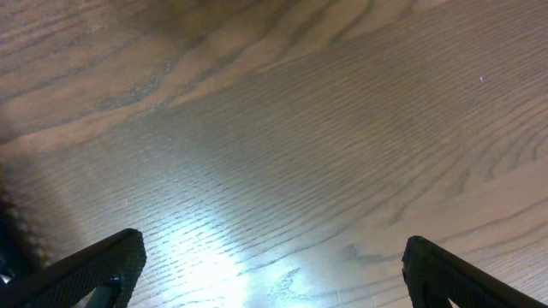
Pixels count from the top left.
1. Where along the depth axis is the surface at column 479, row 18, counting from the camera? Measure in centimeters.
The camera is 24.4 cm from the surface at column 479, row 18.
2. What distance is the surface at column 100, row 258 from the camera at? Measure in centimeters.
I'd say 7.7 cm.
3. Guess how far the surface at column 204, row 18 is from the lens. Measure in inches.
It's roughly 8.3 in from the lens.
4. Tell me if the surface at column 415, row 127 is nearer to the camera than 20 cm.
no
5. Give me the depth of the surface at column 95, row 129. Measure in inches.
8.5 in, roughly.
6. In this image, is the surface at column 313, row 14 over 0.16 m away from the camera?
yes
